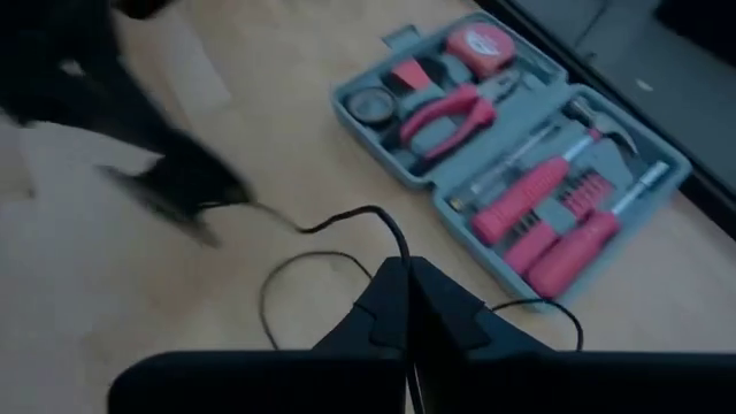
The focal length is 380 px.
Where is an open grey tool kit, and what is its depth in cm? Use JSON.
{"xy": [518, 127], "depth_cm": 32.3}
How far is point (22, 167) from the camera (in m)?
0.308
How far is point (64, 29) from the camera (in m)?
0.168
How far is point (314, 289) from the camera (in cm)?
27.5
